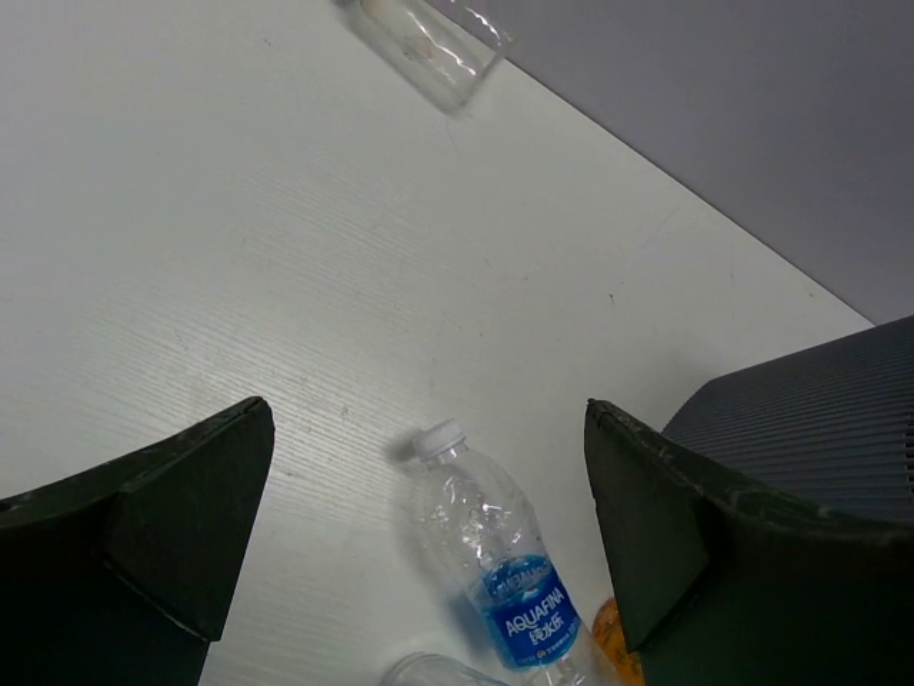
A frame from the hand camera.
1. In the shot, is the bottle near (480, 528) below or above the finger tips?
below
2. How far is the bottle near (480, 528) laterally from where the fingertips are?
1.0 inches to the right
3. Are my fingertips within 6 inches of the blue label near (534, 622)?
nope
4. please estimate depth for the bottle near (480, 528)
13.5 inches
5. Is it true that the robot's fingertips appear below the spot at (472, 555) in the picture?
nope
